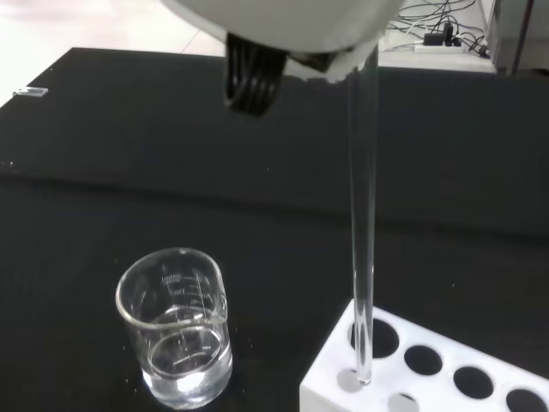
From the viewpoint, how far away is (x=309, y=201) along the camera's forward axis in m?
0.542

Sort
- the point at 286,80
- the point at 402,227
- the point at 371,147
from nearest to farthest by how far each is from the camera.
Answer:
the point at 371,147 → the point at 402,227 → the point at 286,80

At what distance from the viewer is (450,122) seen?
0.647 m

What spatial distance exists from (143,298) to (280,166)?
269 millimetres

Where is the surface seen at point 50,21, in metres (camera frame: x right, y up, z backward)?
(-1.177, 0.966, -2.747)

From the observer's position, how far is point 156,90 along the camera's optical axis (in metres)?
0.731

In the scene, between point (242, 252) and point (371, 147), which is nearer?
point (371, 147)

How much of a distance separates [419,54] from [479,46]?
26.0cm

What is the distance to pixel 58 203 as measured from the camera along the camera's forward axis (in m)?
0.552

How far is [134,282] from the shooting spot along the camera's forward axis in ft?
1.153

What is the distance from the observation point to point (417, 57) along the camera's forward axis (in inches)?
94.26

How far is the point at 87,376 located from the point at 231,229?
0.604 feet

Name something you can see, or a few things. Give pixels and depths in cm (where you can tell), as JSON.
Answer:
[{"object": "thin clear glass rod", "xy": [361, 222]}, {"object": "white test tube rack", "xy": [429, 370], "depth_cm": 29.9}, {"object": "small glass beaker", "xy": [177, 325]}]

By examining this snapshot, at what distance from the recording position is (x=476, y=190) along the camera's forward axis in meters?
0.548

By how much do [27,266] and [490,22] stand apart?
7.549ft

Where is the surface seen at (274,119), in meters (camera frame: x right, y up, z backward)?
(-0.004, 0.111, -0.665)

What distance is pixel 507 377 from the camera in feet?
0.961

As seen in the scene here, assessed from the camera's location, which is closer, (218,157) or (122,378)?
(122,378)
